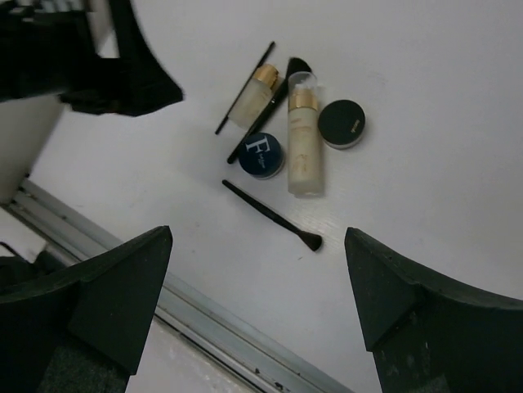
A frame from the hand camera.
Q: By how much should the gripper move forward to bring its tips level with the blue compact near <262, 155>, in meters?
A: Estimated 0.250 m.
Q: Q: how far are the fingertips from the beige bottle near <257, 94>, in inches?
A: Approximately 14.4 in.
